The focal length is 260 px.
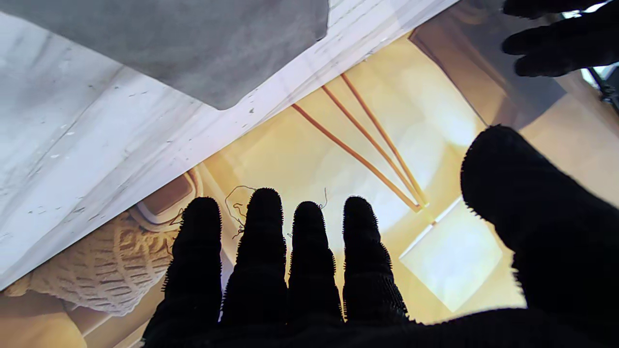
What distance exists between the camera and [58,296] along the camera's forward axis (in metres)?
0.433

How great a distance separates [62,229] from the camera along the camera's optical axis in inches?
14.30

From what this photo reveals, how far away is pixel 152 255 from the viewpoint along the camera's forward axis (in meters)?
0.467

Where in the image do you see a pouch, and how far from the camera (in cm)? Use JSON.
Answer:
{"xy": [193, 43], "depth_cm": 20.6}

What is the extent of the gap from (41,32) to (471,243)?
0.710 meters

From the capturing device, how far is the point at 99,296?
438mm

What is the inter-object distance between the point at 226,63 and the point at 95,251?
430mm

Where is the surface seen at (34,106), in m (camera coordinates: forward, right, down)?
(0.162, -0.170, -0.042)

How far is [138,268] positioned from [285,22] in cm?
46.0

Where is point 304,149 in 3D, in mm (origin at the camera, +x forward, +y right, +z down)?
(571, -7, -54)

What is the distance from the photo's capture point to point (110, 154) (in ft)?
0.889

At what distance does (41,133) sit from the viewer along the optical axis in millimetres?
185

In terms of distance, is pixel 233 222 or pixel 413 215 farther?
pixel 413 215

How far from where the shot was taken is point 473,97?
0.694 metres

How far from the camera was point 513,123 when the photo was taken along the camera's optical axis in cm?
70.1

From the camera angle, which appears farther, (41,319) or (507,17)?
(507,17)

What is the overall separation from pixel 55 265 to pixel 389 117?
2.338 feet

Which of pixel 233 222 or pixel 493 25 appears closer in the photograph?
pixel 233 222
